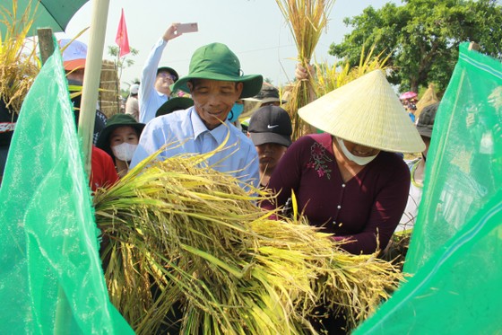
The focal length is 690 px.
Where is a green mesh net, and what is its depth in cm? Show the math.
Position in the image: (457, 215)
Edge pixels: (436, 331), (484, 57)
Span in the image = √((484 − 436)² + (331 − 57)²) = 278 px
Real span ≈ 79.2 cm
Distance = focal length × real span / span in the image = 690 × 79.2 / 278 = 196.6 cm
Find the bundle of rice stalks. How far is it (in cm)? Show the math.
Position in the image: (223, 258)
Edge pixels: (97, 220), (385, 295)
Span in the image = √((385 − 97)² + (295 − 220)²) = 298 px
Real span ≈ 83.3 cm
Distance = focal length × real span / span in the image = 690 × 83.3 / 298 = 192.9 cm
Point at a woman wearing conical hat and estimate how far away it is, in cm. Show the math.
Position in the image: (351, 163)
Edge pixels: (335, 239), (371, 72)
Span in the image = √((371 − 335)² + (239 − 72)²) = 171 px
Real span ≈ 62.8 cm
Distance = focal length × real span / span in the image = 690 × 62.8 / 171 = 253.4 cm
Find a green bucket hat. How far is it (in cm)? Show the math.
Position in the image: (219, 69)
Edge pixels: (190, 63), (263, 80)
Span in the image = √((263 − 190)² + (80 − 63)²) = 75 px
Real span ≈ 29.2 cm
Distance = focal length × real span / span in the image = 690 × 29.2 / 75 = 268.6 cm
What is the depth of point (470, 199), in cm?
202.8
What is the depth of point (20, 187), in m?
1.779
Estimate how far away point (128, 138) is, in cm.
335.5
